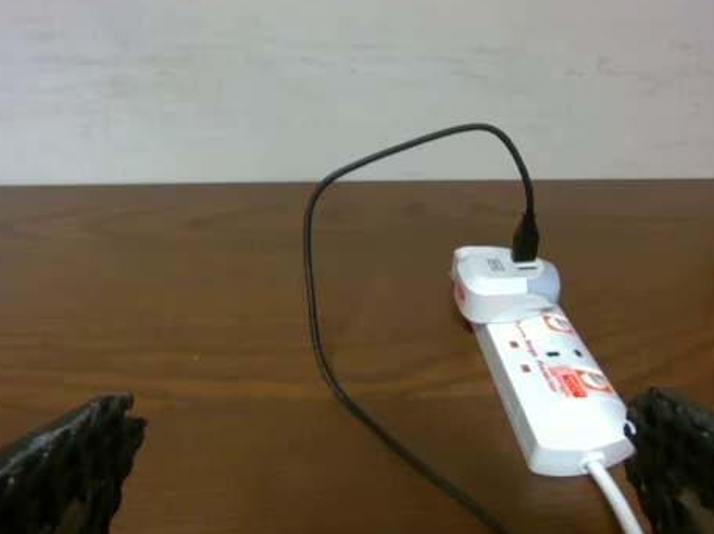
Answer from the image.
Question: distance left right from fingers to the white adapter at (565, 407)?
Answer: Looks like 4 inches to the right.

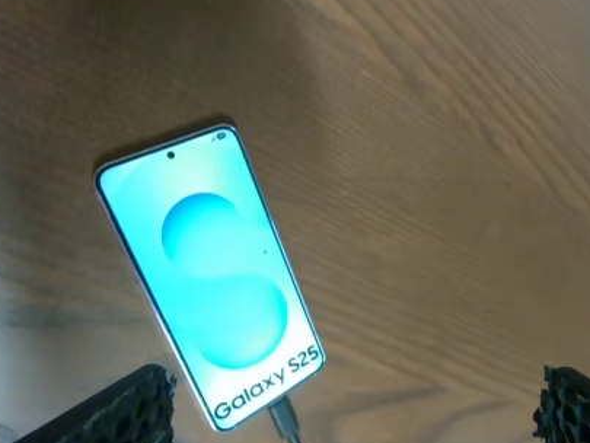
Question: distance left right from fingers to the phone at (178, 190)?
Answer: Looks like 3 inches to the left.

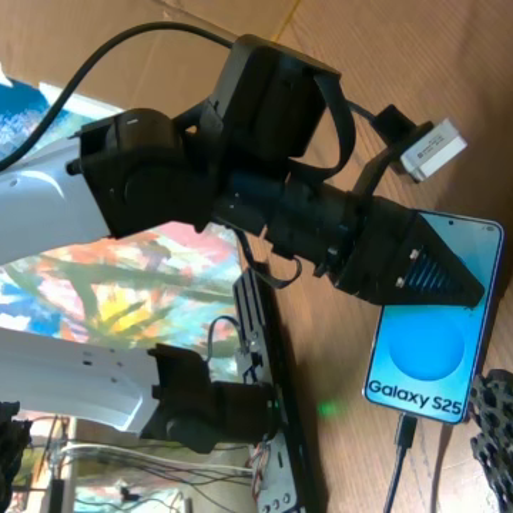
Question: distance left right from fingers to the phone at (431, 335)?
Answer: Looks like 6 inches to the right.

